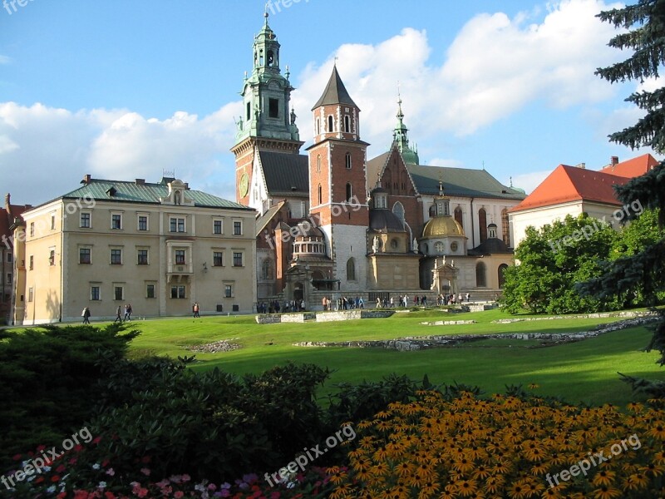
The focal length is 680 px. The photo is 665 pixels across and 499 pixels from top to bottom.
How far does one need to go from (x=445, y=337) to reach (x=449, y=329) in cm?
541

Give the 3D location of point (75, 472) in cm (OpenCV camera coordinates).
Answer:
(-294, 255, 774)

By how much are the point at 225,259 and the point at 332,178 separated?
67.6 feet

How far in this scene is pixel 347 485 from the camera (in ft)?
22.1

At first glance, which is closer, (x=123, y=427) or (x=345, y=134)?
(x=123, y=427)

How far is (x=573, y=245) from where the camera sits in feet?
127

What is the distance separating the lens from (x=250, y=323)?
135 ft

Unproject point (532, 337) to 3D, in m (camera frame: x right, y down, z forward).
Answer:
(6.69, 2.93, 22.66)

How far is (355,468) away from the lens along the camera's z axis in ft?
22.9

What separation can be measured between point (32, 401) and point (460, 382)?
740 centimetres

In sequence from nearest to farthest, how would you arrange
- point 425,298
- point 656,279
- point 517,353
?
point 656,279, point 517,353, point 425,298

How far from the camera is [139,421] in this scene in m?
8.04

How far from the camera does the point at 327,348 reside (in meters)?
22.8

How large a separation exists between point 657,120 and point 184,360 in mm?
7901

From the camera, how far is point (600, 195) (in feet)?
219

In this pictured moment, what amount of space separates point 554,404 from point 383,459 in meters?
2.89

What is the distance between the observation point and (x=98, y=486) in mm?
7398

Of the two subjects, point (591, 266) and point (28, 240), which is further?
point (28, 240)

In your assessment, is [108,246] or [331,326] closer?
[331,326]

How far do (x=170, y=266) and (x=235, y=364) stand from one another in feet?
125

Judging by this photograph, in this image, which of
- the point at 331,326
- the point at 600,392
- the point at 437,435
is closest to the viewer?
the point at 437,435

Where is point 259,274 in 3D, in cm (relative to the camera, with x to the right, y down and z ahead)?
(-767, 267, 7138)

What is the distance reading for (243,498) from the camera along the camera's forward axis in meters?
7.33
